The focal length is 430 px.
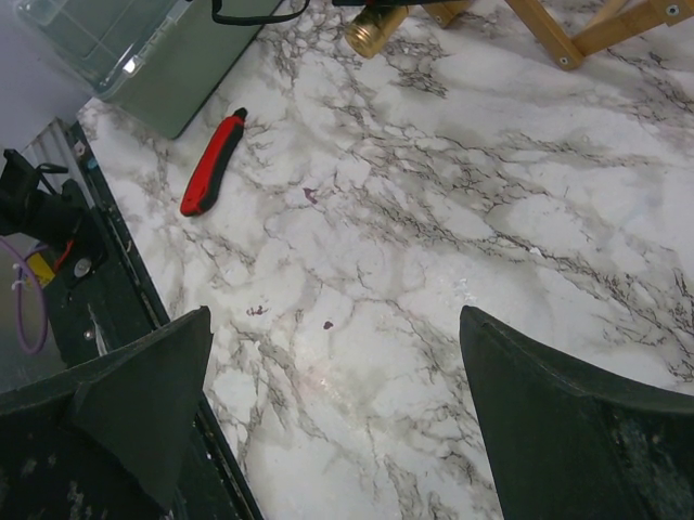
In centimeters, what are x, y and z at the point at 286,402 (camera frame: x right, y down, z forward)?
(-5.6, 12.4, 37.7)

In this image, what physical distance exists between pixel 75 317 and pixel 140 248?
12.1cm

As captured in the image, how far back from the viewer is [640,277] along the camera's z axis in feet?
0.992

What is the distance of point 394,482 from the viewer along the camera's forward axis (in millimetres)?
318

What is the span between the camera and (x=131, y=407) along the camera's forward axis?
3.77 inches

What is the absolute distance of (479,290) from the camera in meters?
0.345

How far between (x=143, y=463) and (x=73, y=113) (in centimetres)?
87.2

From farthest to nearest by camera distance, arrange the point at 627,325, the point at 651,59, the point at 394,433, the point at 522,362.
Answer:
the point at 651,59 → the point at 394,433 → the point at 627,325 → the point at 522,362

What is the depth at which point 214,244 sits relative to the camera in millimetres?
485

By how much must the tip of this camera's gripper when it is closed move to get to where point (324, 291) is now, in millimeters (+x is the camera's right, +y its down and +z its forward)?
(-18, 8, 255)

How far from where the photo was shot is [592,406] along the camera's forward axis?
0.066 metres

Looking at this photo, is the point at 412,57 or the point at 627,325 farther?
the point at 412,57

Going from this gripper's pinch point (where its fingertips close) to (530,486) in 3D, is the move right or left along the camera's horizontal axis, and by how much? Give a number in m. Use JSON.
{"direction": "right", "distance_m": 0.045}

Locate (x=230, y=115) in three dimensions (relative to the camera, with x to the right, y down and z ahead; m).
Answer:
(-0.159, -0.196, 0.562)

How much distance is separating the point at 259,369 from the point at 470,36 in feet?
1.331

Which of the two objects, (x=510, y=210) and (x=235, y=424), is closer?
(x=510, y=210)

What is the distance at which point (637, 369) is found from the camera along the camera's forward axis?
0.929 feet

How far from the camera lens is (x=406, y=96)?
452 mm

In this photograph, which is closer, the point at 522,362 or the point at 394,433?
the point at 522,362

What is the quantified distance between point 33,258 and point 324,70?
0.501 meters

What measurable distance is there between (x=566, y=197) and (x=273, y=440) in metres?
0.321

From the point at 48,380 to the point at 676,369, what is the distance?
1.104ft

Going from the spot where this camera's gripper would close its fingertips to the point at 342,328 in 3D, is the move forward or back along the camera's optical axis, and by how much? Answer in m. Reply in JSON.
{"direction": "forward", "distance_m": 0.233}

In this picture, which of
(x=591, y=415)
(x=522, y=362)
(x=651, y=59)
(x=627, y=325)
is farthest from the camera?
(x=651, y=59)

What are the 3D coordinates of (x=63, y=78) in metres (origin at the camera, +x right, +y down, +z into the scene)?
(-0.493, -0.317, 0.721)

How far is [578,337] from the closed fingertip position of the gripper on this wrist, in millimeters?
233

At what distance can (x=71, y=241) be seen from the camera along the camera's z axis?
0.580 metres
